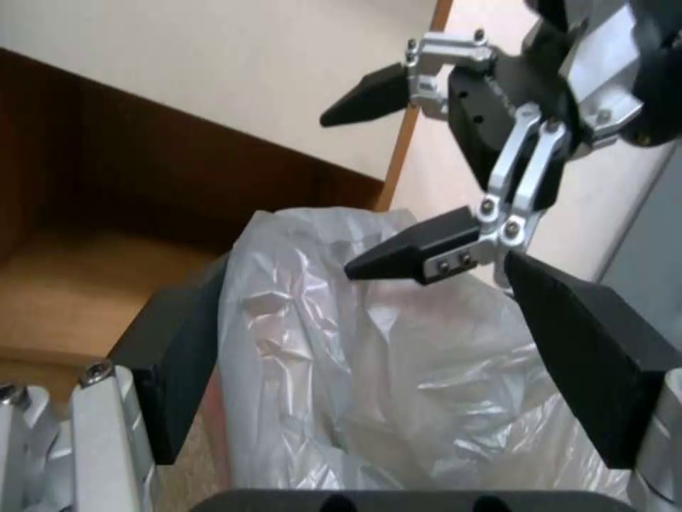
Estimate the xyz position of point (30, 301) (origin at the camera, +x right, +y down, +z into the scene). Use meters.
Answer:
(-0.329, 0.037, 0.362)

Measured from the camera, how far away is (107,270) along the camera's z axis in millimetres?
429

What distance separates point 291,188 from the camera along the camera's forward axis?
2.066ft

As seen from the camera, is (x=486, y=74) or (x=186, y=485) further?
(x=186, y=485)

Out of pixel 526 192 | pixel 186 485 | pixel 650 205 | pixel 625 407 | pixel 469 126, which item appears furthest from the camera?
pixel 650 205

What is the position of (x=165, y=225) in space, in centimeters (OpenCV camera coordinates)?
(-27.3, -3.4, 53.5)

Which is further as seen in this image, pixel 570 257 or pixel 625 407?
pixel 570 257

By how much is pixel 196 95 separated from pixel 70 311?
0.24 meters

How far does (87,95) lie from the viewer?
1.676 ft

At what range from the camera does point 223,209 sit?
2.016 feet

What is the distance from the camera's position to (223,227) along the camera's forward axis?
58.7cm

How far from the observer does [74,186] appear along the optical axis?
0.52 metres

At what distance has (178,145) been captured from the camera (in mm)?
560

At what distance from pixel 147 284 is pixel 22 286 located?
119 mm

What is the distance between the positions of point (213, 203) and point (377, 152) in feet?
1.25

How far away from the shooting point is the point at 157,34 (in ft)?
0.83

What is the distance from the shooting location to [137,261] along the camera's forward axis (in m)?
0.46

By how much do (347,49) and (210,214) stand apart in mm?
402

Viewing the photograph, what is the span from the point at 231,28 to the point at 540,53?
21.1 cm

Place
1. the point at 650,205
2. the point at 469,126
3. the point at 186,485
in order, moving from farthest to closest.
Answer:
the point at 650,205 > the point at 186,485 > the point at 469,126

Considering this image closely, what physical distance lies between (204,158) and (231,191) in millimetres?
61

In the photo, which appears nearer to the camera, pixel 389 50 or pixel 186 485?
pixel 389 50

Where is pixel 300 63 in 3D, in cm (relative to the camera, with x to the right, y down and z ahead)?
(-3.3, -11.7, 28.2)
